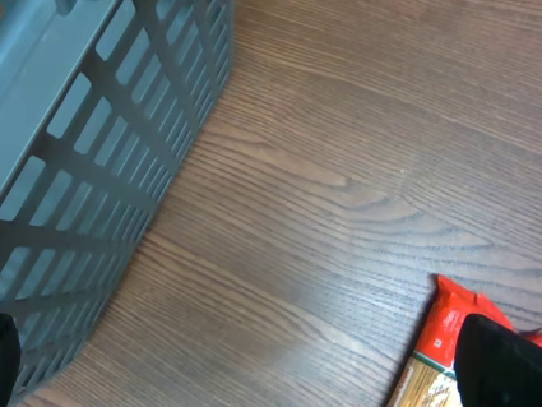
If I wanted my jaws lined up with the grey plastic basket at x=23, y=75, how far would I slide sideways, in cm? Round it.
7 cm left.
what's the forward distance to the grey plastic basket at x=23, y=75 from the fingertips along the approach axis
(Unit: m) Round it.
0.06 m.
